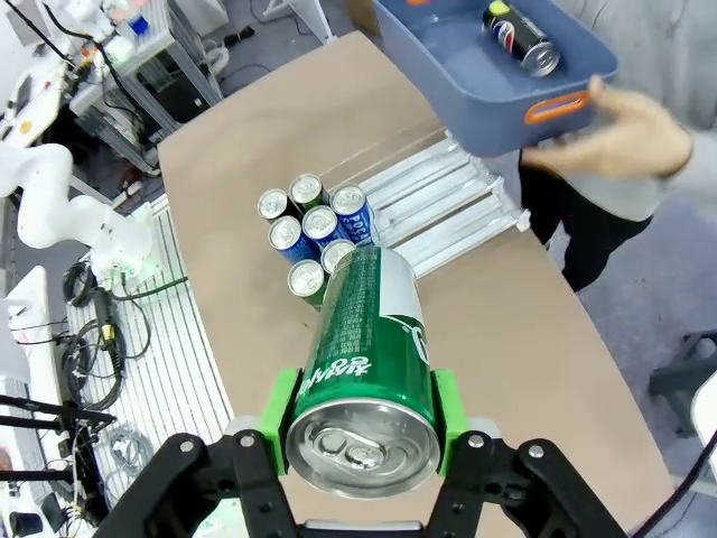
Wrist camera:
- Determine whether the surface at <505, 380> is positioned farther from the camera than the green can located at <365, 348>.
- yep
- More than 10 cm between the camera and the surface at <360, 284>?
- yep
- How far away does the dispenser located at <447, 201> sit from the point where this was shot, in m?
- about 0.676 m
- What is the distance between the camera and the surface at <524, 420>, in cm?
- about 54.5 cm
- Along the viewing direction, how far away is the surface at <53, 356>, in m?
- about 0.954 m
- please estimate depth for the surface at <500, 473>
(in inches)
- about 3.7 in
